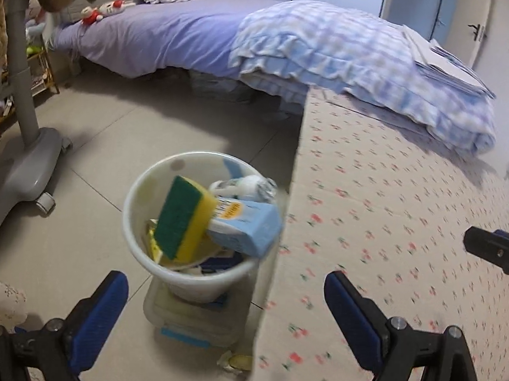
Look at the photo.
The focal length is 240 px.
Estimate the distance that separates the yellow-green sponge near x=186, y=214 and the blue plaid blanket near x=288, y=47. [inches]
About 17.4 in
The yellow-green sponge near x=186, y=214 length? [inches]
About 3.5 in
